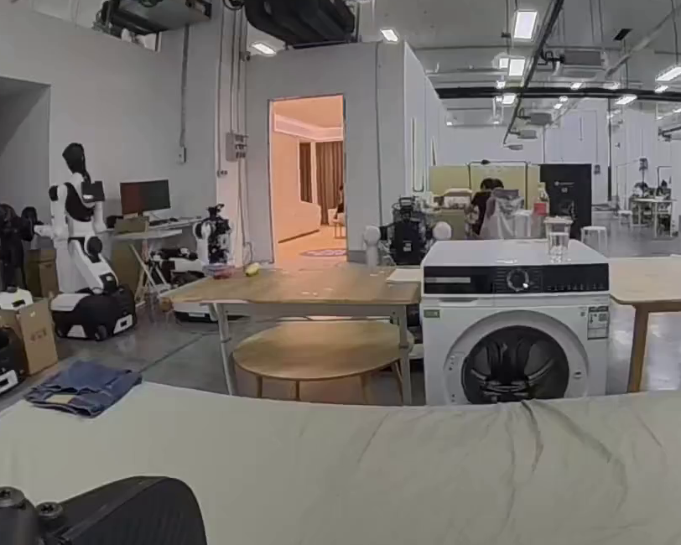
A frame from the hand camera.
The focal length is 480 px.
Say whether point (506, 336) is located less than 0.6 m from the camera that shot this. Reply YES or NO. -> NO
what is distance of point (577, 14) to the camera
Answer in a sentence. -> From the viewpoint of this photo, point (577, 14) is 7.20 m away.
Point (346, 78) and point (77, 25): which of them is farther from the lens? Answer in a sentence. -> Comparing point (346, 78) with point (77, 25), the object at greater depth is point (346, 78).
